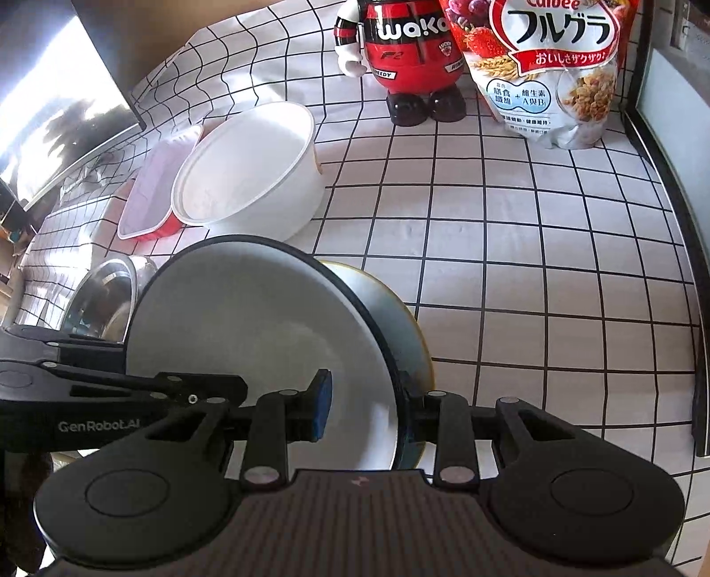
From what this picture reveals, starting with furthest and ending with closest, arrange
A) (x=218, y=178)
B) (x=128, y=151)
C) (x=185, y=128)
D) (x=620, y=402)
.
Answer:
(x=128, y=151) > (x=185, y=128) > (x=218, y=178) > (x=620, y=402)

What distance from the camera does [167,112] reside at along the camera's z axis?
1.368 ft

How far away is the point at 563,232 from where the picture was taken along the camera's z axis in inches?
9.07

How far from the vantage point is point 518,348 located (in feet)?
0.68

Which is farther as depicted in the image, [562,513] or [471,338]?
[471,338]

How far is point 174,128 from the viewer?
1.410 feet

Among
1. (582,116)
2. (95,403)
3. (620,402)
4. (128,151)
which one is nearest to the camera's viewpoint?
(95,403)

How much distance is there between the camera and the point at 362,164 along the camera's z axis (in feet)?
1.04

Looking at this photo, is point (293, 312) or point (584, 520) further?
point (293, 312)

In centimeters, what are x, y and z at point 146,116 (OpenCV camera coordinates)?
(-36.8, -32.0, 42.0)

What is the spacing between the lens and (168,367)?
0.14 m

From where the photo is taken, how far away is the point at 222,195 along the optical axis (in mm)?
319

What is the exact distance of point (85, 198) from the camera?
424 mm

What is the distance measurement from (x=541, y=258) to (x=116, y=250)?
20.02 inches

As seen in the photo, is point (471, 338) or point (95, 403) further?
point (471, 338)

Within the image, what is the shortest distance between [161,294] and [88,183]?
689mm

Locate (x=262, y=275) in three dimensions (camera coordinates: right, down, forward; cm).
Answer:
(-4.2, -1.1, 14.2)

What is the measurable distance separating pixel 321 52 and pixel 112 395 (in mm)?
426

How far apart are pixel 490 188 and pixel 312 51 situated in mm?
290

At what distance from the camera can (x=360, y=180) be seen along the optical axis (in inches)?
12.19

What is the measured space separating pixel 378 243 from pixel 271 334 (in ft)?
0.47

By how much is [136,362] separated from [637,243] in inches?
14.39

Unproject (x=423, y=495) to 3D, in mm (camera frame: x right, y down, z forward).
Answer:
(11, 35, 51)
